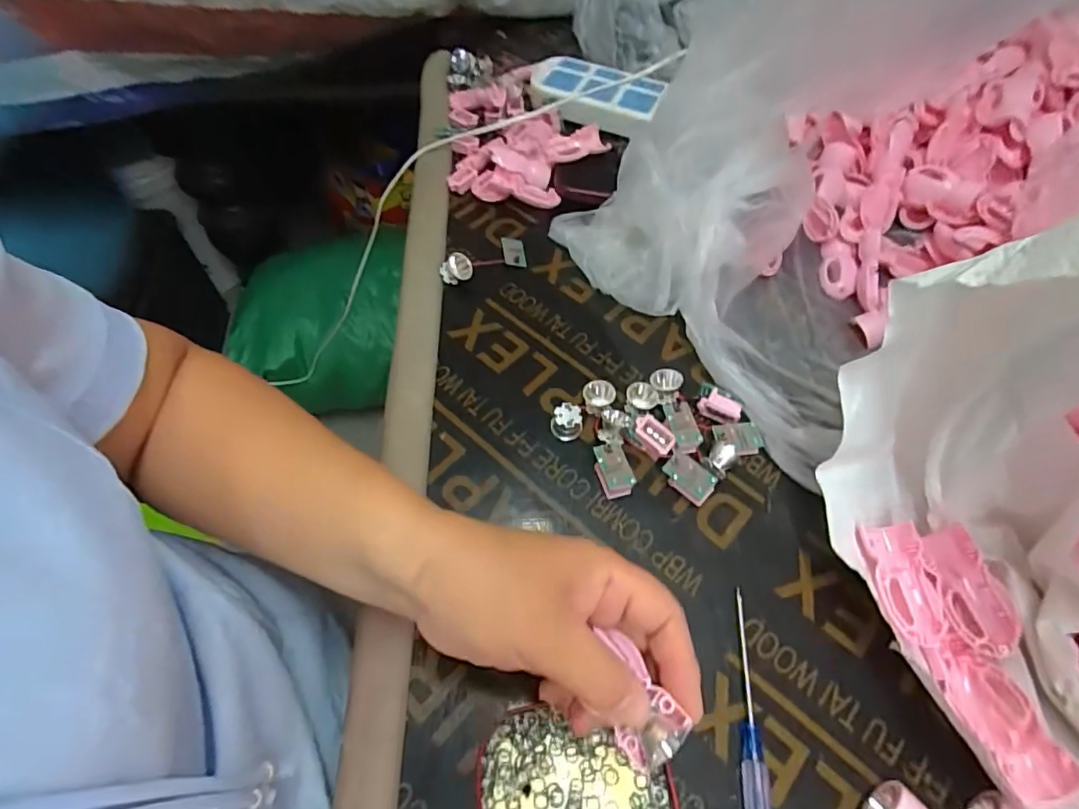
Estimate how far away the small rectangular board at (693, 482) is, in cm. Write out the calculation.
Endpoints: (667, 460), (710, 495)
Actual span ≈ 3.8 cm
Apparent span = √((710 − 667)² + (495 − 460)²) = 55 px
Focal length ≈ 560 px
Distance = focal length × actual span / apparent span = 560 × 3.8 / 55 = 38.7 cm
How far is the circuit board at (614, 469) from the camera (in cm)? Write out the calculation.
Endpoints: (603, 444), (624, 496)
Actual span ≈ 3.8 cm
Apparent span = √((624 − 603)² + (496 − 444)²) = 56 px
Distance = focal length × actual span / apparent span = 560 × 3.8 / 56 = 38.0 cm
